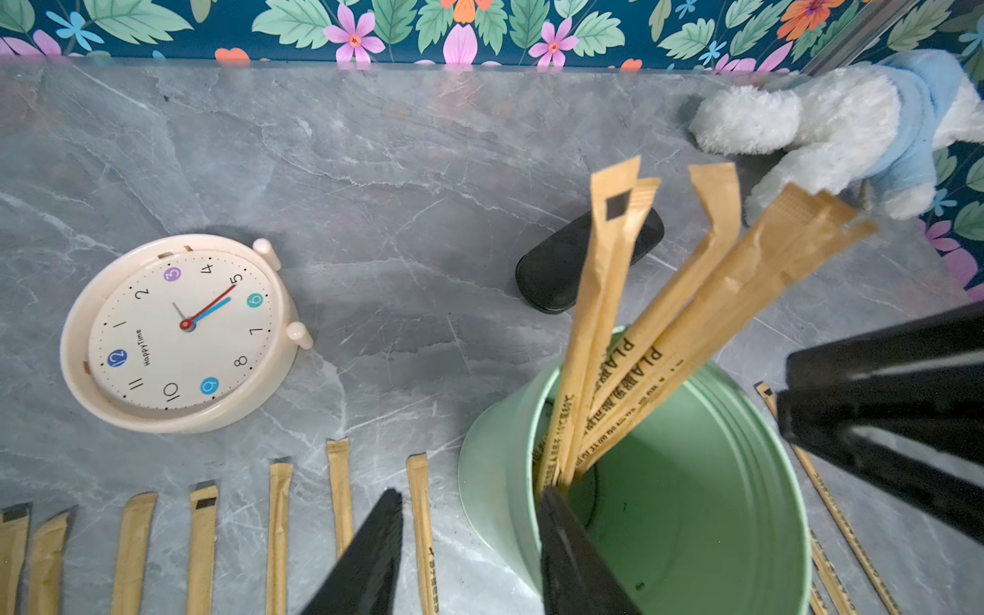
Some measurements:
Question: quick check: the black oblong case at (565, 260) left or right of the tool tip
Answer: Right

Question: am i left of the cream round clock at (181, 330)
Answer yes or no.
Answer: No

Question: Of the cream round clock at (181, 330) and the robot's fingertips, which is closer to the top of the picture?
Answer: The cream round clock at (181, 330)

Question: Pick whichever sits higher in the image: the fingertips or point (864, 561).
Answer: The fingertips

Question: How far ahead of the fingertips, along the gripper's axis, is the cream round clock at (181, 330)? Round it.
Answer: 13 centimeters

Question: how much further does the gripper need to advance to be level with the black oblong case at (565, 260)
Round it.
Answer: 22 centimeters

